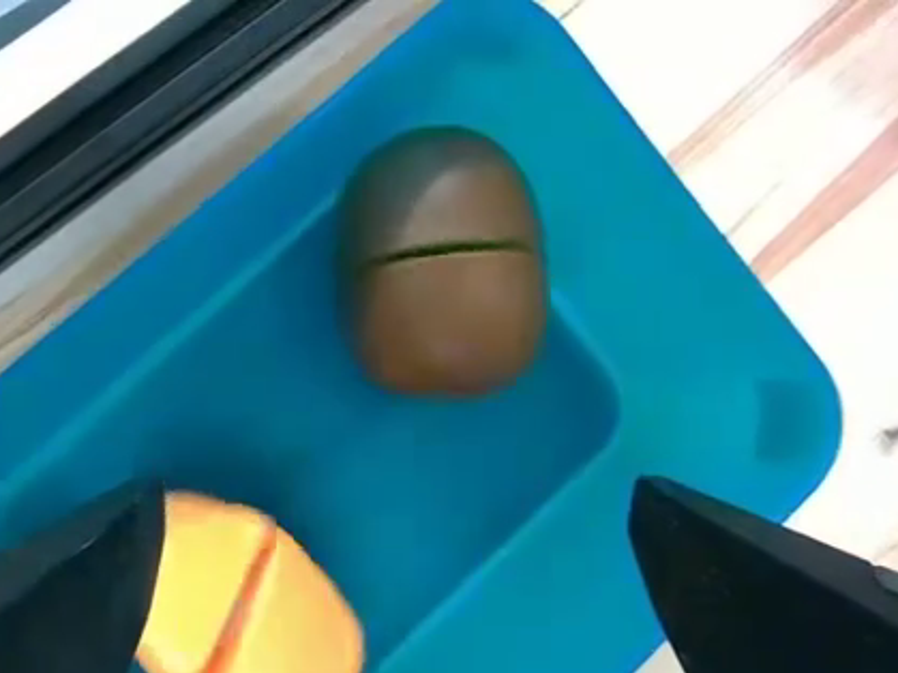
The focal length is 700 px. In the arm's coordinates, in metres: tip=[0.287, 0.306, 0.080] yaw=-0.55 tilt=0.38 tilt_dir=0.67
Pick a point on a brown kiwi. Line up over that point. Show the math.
Brown kiwi: pixel (442, 256)
Going straight down, the gripper lands at: (344, 460)
Offset right in the picture ~ 0.017 m
Offset up in the picture ~ 0.049 m
Picture right, in the arm's axes = (cos(yaw), sin(yaw)) = (cos(-0.55), sin(-0.55)) = (0.853, -0.523)
Picture up, in the arm's axes = (-sin(yaw), cos(yaw)) = (0.523, 0.853)
Move = offset right * picture right + offset up * picture up = 0.017 * (0.853, -0.523) + 0.049 * (0.523, 0.853) = (0.040, 0.033) m
Target = tip + move = (0.287, 0.306) + (0.040, 0.033) = (0.327, 0.339) m
Distance to move = sqrt(0.040**2 + 0.033**2) = 0.052 m
Lined up before moving (within 0.02 m)? 0.052 >= 0.02, so no
